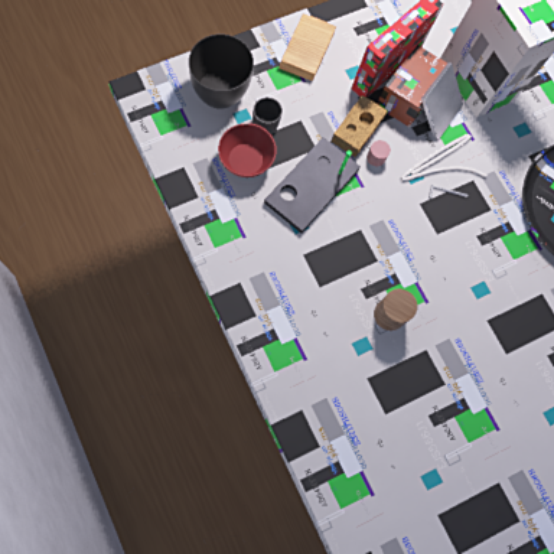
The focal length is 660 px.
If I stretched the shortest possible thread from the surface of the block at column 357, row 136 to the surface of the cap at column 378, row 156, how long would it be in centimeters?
1 centimetre
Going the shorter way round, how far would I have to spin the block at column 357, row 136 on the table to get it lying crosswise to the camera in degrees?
56°
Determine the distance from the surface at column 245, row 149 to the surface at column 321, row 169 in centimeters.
11 centimetres
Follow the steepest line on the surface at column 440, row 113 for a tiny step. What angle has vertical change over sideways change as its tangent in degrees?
53°
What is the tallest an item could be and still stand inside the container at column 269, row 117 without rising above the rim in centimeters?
4 centimetres
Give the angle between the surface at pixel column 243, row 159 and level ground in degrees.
0°
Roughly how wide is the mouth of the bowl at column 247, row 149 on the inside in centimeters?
8 centimetres
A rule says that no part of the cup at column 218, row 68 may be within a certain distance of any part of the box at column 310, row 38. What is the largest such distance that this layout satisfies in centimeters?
6 centimetres
